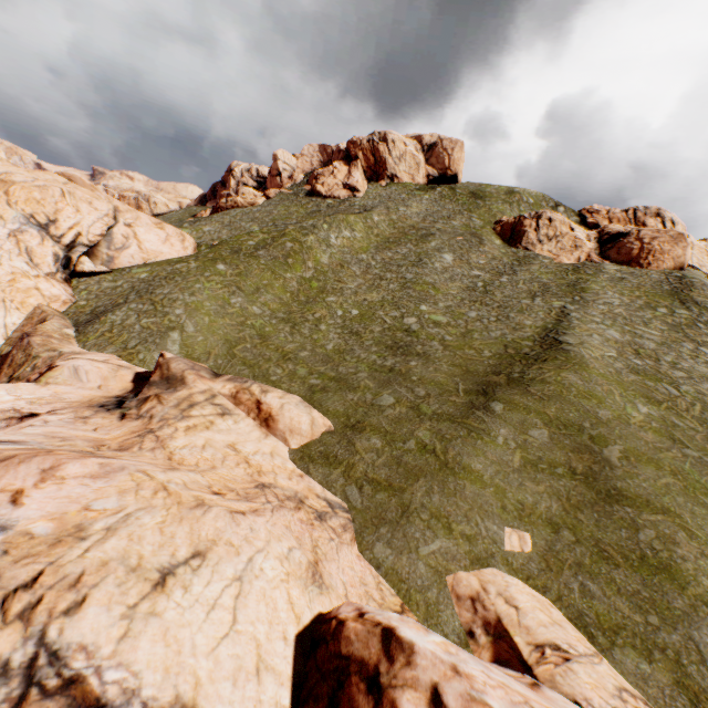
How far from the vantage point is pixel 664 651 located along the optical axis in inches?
408

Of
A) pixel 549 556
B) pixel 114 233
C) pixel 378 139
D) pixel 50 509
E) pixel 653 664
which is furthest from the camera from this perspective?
pixel 378 139

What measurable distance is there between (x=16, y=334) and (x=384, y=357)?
1072 inches

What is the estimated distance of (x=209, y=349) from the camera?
1057 inches

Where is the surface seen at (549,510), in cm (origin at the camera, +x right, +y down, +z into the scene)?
(829, 665, 1503)

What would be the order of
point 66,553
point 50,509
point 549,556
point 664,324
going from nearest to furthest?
1. point 66,553
2. point 50,509
3. point 549,556
4. point 664,324

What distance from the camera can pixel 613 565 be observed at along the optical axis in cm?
1277

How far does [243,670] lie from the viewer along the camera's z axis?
7.25 meters

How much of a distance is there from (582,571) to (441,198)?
69.6 m

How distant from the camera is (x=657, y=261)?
4344 centimetres

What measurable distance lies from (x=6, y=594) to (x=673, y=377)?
33332 millimetres

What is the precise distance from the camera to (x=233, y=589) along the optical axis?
814 cm

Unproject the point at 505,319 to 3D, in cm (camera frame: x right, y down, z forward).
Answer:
(1409, -325, 3303)

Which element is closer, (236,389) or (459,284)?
(236,389)

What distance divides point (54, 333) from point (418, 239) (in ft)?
145

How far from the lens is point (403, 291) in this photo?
38969mm

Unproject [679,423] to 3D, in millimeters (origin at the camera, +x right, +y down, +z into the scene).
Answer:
(18536, 3934, 20141)

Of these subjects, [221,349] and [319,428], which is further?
[221,349]

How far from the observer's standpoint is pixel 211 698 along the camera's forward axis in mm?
6648

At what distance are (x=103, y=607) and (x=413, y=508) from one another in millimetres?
10875

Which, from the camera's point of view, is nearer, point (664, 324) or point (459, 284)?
point (664, 324)

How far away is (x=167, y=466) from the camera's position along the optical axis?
11.9 metres

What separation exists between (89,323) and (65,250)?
427 inches
